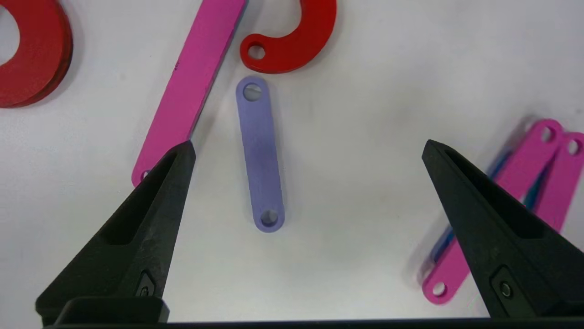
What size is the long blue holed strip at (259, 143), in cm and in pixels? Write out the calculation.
True size ≈ 8.8 cm
Endpoints: (250, 76), (271, 231)
Size in the image = √((271 - 250)² + (231 - 76)²) = 156 px
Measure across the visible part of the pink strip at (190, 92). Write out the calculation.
True size ≈ 2.1 cm
Endpoints: (168, 83), (205, 99)
Size in the image = √((205 - 168)² + (99 - 83)²) = 40 px
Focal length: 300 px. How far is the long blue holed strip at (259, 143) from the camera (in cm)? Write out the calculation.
Distance from the camera = focal length × true size / size in the image = 300 × 8.8 / 156 = 16.9 cm
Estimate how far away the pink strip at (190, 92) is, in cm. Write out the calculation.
Distance from the camera = focal length × true size / size in the image = 300 × 2.1 / 40 = 15.8 cm
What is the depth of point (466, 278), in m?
0.192
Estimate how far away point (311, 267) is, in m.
0.180
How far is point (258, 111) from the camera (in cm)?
16.4
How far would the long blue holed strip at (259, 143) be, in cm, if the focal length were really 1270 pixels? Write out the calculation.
Distance from the camera = focal length × true size / size in the image = 1270 × 8.8 / 156 = 71.6 cm
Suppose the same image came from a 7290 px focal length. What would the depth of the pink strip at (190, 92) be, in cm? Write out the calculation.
Distance from the camera = focal length × true size / size in the image = 7290 × 2.1 / 40 = 382.7 cm
